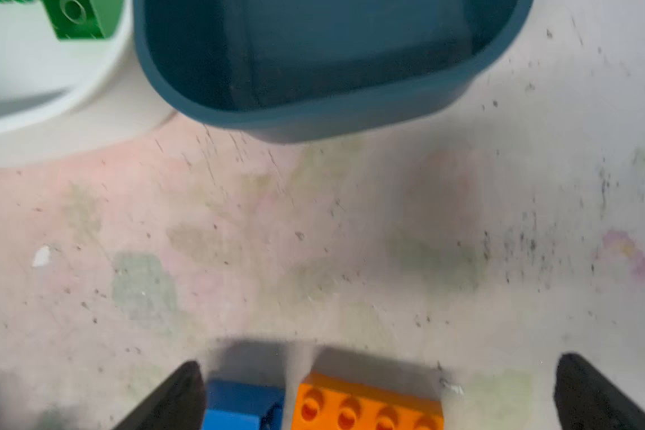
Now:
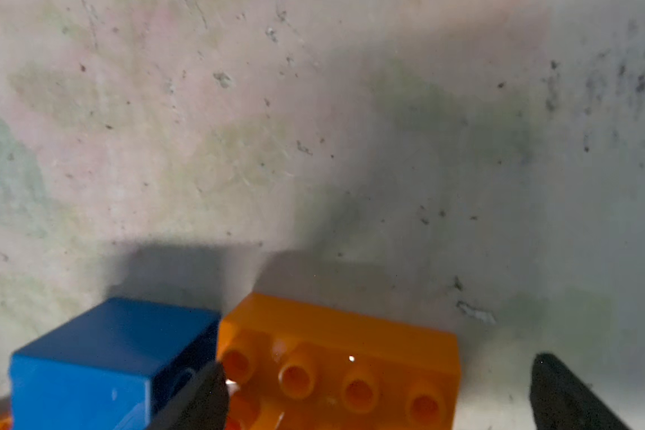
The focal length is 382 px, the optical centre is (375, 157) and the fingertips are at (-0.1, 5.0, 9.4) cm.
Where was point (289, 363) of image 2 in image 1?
[341, 409]
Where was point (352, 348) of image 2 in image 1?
[378, 402]
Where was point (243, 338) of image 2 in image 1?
[312, 394]
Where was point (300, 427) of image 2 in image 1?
out of view
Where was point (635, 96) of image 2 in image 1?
[530, 251]
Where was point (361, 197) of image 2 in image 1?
[380, 309]
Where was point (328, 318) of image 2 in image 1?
[359, 388]
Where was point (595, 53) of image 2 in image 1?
[507, 227]
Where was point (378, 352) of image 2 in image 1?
[394, 406]
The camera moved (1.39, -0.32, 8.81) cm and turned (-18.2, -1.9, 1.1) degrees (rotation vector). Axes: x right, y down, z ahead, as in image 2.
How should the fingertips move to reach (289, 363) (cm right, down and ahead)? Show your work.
In image 1: (341, 409)
Lens distortion: small, but non-square pixels can throw off triangulation
Depth: about 9.3 cm
Right of the camera: about -2.1 cm
Down from the camera: about 4.7 cm
Offset = (right, down, depth) - fingertips = (-2.1, 4.7, 9.3) - (-0.1, 5.0, 9.4) = (-2.0, -0.3, -0.1) cm
Would closing now pinch that exact spot? maybe
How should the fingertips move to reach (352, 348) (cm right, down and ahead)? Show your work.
In image 1: (378, 402)
Lens distortion: small, but non-square pixels can throw off triangulation
Depth: about 9.6 cm
Right of the camera: about -0.6 cm
Down from the camera: about 4.5 cm
Offset = (right, down, depth) - fingertips = (-0.6, 4.5, 9.6) - (-0.1, 5.0, 9.4) = (-0.5, -0.5, 0.2) cm
Would closing now pinch that exact spot? yes
